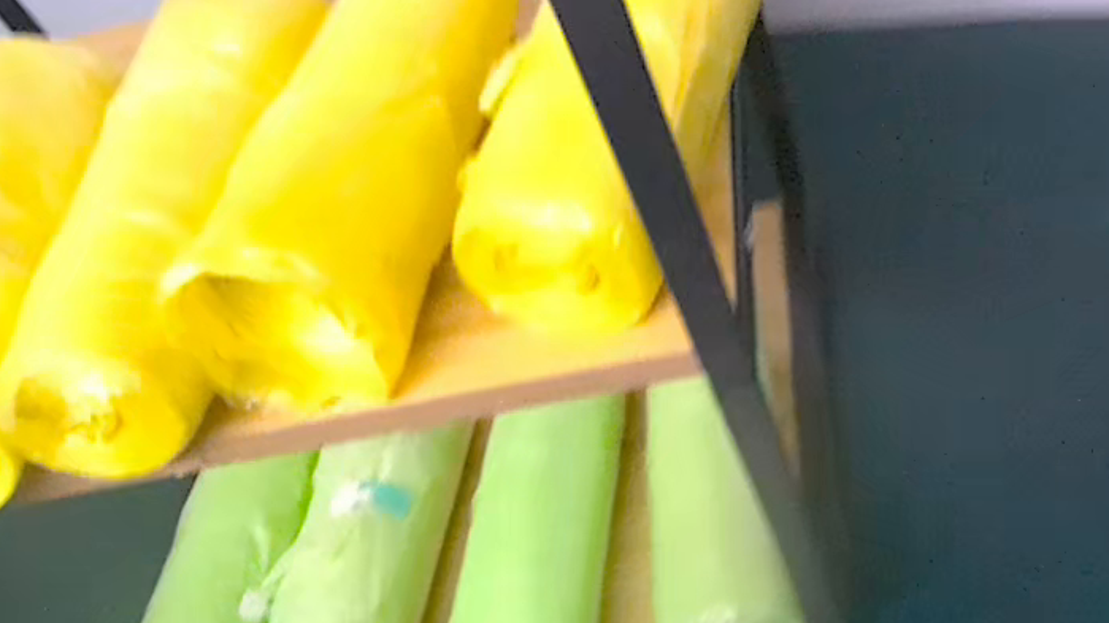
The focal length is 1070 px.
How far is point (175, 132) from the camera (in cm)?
28.3
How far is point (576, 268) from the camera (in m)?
0.241
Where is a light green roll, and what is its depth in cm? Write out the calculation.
Position in the image: (356, 574)
Opposite edges: (272, 577), (421, 616)
Size in the image = √((421 - 272)² + (616 - 577)²) = 154 px
Physical size ≈ 5.4 cm
Distance = focal length × physical size / size in the image = 1070 × 5.4 / 154 = 37.5 cm
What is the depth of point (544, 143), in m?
0.245
